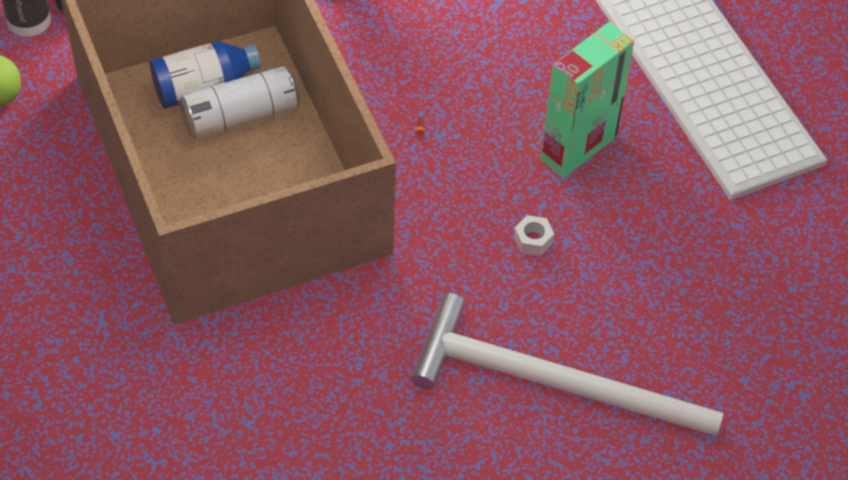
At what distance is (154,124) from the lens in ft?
7.008

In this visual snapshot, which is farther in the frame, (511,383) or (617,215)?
(617,215)

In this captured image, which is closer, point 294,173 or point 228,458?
point 228,458

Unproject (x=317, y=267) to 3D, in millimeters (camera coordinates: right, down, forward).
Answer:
(-118, 31, 2002)

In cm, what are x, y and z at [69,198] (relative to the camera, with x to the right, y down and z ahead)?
(-40.8, -4.8, 207.4)

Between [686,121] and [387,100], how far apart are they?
0.358 metres

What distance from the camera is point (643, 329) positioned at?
1993 mm

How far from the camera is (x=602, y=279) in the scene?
79.92 inches

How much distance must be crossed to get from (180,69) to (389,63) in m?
0.261

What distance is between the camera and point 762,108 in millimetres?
2158

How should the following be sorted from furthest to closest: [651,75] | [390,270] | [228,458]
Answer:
1. [651,75]
2. [390,270]
3. [228,458]

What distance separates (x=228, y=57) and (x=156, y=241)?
12.85 inches

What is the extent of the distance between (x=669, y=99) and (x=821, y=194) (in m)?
0.214

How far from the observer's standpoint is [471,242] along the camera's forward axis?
2.054 meters

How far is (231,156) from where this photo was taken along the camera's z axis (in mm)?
2112

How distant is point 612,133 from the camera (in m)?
2.132

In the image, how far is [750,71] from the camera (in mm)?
2191
